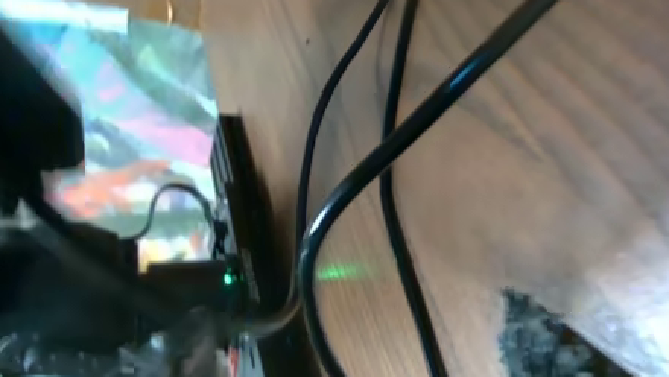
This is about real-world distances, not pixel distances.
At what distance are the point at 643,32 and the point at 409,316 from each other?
13.2 centimetres

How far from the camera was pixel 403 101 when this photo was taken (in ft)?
0.681

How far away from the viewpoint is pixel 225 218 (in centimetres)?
39.3

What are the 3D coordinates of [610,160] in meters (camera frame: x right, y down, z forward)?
(0.068, -0.007, 0.119)

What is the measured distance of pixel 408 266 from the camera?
20.0 cm

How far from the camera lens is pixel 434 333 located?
0.185 m

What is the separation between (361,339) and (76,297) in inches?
7.05

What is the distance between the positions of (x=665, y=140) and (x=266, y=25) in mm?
354

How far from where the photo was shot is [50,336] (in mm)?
279

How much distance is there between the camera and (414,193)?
0.199 m

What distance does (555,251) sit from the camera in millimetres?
134

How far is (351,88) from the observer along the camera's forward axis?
254 millimetres

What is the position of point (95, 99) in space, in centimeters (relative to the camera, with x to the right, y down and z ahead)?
(-39.9, -14.9, 82.6)

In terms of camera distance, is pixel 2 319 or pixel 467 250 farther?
pixel 2 319

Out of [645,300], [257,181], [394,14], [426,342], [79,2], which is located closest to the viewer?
[645,300]

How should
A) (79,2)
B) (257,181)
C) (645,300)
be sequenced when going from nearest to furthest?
1. (645,300)
2. (257,181)
3. (79,2)

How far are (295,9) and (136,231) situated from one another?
828mm

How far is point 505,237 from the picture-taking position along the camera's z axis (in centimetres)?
15.1

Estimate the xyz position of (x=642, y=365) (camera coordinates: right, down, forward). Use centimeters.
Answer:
(7.0, 4.0, 11.1)

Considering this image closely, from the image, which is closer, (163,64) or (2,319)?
(2,319)

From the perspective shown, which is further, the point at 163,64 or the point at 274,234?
the point at 163,64

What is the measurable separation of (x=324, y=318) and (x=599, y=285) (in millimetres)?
181

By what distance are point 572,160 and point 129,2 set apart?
758 mm
